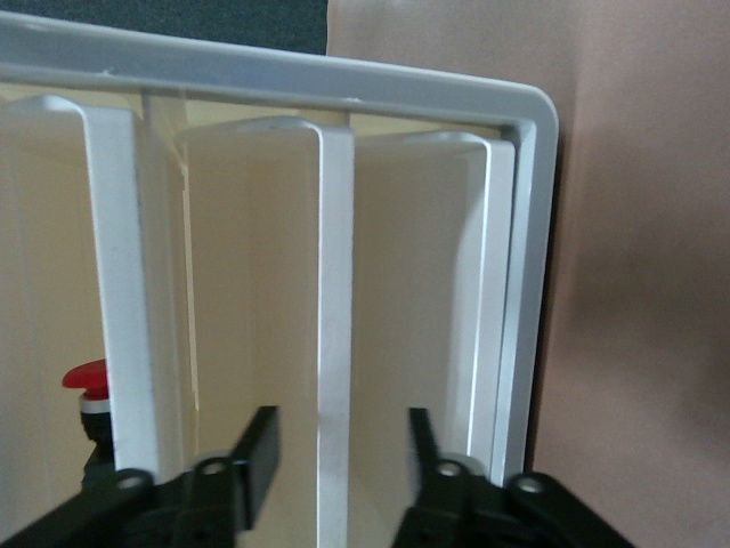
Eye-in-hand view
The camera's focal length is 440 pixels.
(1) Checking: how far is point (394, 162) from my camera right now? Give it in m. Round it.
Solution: Roughly 0.25 metres
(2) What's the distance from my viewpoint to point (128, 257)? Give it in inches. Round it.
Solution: Roughly 5 inches
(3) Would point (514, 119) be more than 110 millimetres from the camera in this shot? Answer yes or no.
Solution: Yes
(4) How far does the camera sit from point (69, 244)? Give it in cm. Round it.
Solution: Roughly 25 centimetres
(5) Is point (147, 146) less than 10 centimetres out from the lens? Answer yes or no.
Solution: No
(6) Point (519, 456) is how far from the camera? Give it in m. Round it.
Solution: Roughly 0.19 metres
